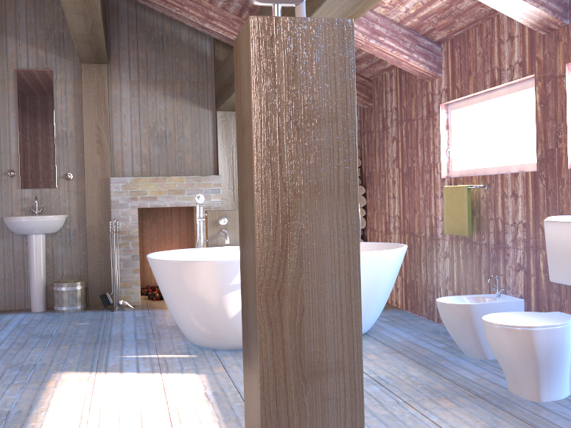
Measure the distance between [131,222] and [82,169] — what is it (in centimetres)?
77

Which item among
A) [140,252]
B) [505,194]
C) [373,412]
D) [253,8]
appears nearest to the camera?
[373,412]

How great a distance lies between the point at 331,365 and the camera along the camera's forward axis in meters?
1.58

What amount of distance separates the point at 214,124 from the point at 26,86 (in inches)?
75.7

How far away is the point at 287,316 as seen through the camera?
61.0 inches

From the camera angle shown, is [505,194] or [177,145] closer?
[505,194]

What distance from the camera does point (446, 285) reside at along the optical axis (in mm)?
5158

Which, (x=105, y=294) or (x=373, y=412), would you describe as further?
(x=105, y=294)

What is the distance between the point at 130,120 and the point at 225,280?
10.1 ft

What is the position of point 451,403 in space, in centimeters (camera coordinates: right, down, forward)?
(83, 94, 329)

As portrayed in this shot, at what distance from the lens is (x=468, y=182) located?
4767mm

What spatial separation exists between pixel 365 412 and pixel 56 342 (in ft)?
8.97

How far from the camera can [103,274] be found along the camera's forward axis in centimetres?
663

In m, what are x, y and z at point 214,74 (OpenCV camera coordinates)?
(-0.75, -1.48, 6.90)

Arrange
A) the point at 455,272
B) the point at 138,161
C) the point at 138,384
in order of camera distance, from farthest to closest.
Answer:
the point at 138,161, the point at 455,272, the point at 138,384

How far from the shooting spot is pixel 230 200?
273 inches

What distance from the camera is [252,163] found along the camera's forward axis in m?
1.54

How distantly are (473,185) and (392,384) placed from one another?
1.61 metres

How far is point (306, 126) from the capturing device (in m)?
1.55

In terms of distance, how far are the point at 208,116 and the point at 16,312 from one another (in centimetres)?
277

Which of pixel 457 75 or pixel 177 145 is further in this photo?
pixel 177 145

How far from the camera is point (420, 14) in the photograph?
473cm

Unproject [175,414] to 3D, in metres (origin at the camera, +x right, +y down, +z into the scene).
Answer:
(-0.54, 0.98, 3.21)
